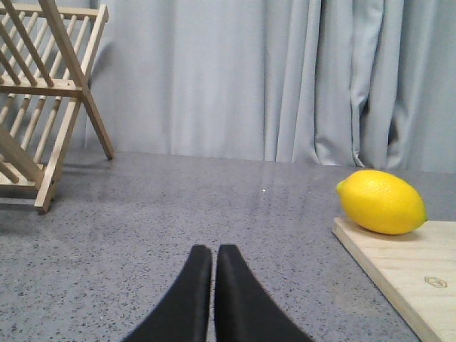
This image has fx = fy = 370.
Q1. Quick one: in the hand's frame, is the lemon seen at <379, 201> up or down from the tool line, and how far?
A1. 9.5 centimeters down.

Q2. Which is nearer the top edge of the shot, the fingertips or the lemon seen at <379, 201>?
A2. The lemon seen at <379, 201>.

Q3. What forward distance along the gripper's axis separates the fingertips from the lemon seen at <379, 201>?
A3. Roughly 24.2 centimeters.

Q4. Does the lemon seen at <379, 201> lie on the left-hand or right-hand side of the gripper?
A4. right

